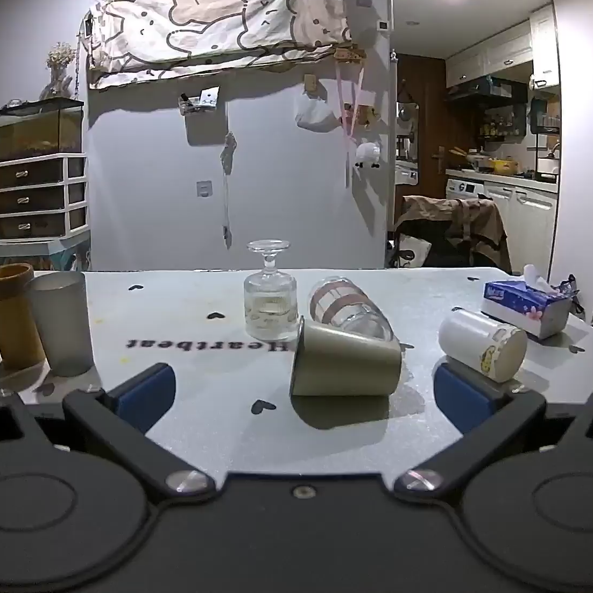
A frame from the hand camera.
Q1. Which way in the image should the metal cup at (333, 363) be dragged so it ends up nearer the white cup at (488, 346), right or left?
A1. right

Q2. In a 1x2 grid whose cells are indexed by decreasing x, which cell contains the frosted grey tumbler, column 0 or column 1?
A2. column 1

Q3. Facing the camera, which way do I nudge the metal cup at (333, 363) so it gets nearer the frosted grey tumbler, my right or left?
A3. right

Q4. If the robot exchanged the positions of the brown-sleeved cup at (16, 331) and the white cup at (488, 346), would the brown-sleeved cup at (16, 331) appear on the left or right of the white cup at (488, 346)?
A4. right

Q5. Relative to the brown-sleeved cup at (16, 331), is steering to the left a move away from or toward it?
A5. toward

